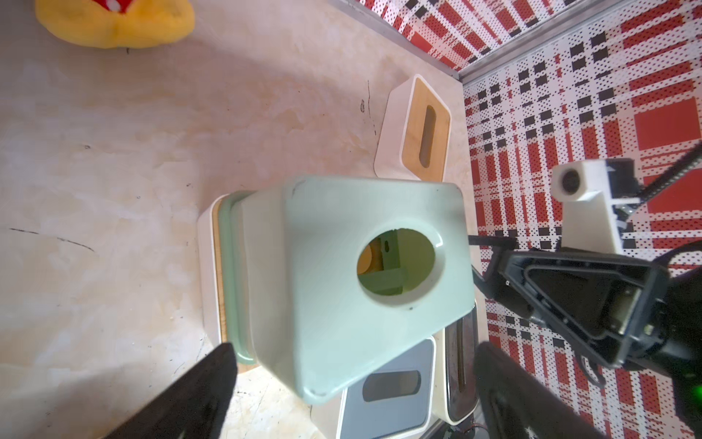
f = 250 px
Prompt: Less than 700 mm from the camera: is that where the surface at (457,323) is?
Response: yes

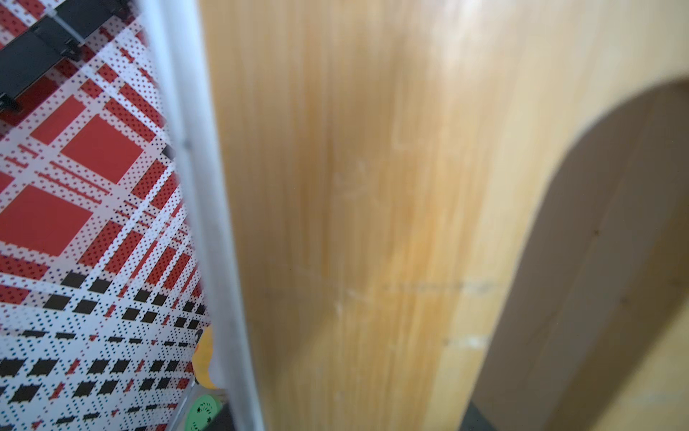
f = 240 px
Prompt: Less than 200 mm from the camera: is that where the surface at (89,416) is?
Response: no

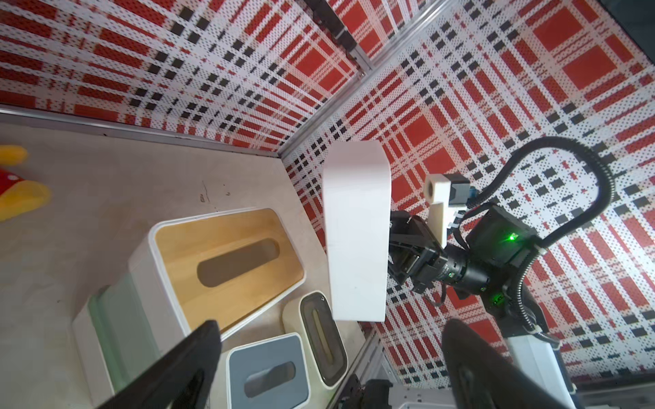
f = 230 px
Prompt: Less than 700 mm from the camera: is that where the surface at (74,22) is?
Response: yes

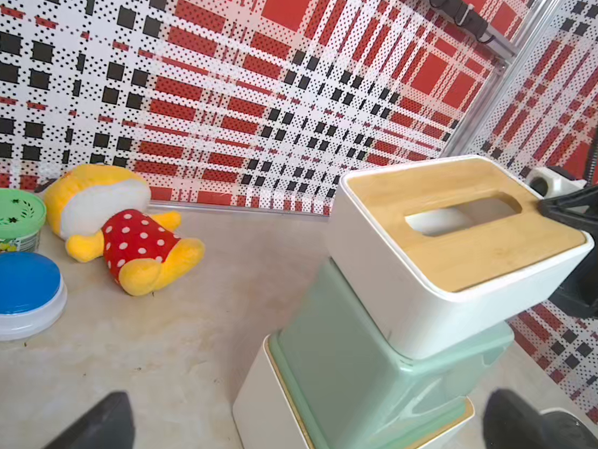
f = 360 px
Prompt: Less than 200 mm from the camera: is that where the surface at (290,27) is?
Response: no

